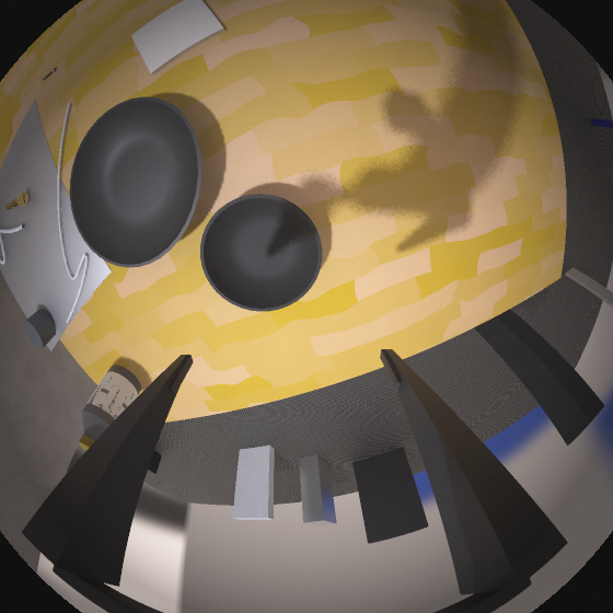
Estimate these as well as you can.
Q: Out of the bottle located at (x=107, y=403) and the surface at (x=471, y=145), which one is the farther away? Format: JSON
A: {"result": "bottle located at (x=107, y=403)"}
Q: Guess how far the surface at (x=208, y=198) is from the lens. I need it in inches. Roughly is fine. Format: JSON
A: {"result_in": 7}
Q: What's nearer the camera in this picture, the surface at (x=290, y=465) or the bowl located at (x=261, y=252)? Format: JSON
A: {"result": "bowl located at (x=261, y=252)"}
